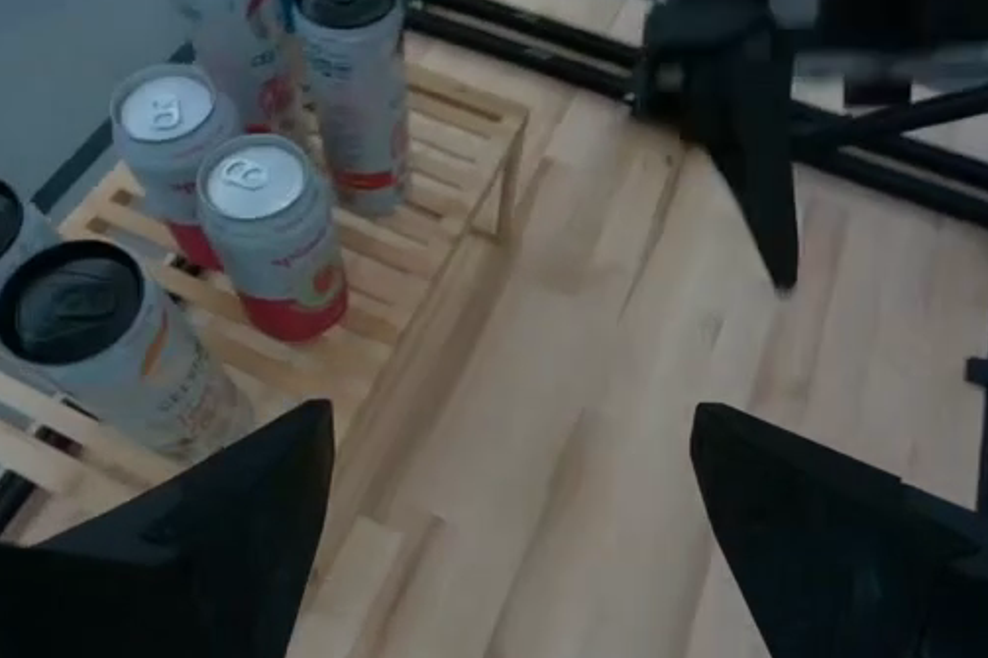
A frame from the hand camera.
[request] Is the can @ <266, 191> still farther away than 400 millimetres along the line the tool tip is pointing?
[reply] no
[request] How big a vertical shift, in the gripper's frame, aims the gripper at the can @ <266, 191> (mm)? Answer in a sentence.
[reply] In the tool frame, the up-or-down offset from the tool line to the can @ <266, 191> is 12 millimetres up.
